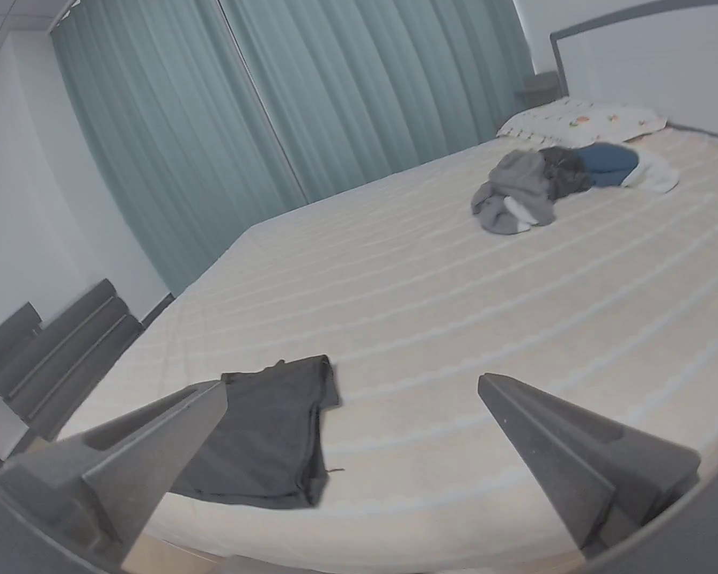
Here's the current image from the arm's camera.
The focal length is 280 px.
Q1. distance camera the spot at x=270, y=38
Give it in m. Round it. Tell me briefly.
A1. It's about 1.21 m away.

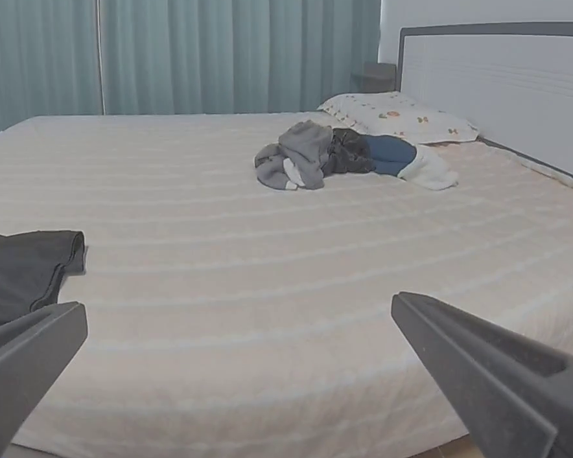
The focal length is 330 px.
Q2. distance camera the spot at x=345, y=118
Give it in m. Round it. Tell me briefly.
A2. It's about 1.41 m away.

